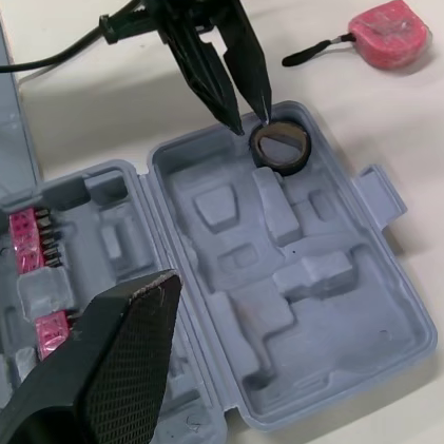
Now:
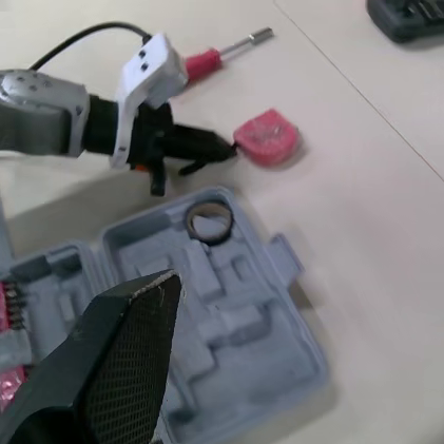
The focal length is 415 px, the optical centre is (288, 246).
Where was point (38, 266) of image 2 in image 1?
[74, 190]
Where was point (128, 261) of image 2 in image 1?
[182, 189]
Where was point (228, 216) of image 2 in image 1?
[305, 140]
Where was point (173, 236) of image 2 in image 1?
[237, 162]
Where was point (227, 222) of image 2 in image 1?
[303, 147]
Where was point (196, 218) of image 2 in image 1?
[265, 141]
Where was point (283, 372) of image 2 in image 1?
[376, 333]
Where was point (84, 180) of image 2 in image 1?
[123, 89]
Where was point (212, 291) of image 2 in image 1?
[288, 231]
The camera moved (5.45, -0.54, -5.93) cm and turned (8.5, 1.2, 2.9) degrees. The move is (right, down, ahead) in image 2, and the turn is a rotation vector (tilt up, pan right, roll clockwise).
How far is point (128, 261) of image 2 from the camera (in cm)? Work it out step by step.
Match in image 1: (182, 189)
Lens distortion: small
Corrected for the turn = (182, 189) rotated by (-8.5, -1.2, -2.9) degrees = (172, 256)
Parallax in x = 172 - 128 = 44 px
Pixels from centre = 172 - 288 = -116 px
Depth = (focal length × move right - pixels from centre × move ahead) / parallax = (415 × 5.45 - (-116) × (-5.93)) / 44 = (2261.75 - 687.88) / 44 = 1573.87 / 44 = 35.8 cm
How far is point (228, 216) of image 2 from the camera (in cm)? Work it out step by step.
Match in image 1: (305, 140)
Lens distortion: small
Corrected for the turn = (305, 140) rotated by (-8.5, -1.2, -2.9) degrees = (292, 203)
Parallax in x = 292 - 228 = 64 px
Pixels from centre = 292 - 288 = 4 px
Depth = (focal length × move right - pixels from centre × move ahead) / parallax = (415 × 5.45 - 4 × (-5.93)) / 64 = (2261.75 - (-23.72)) / 64 = 2285.47 / 64 = 35.7 cm
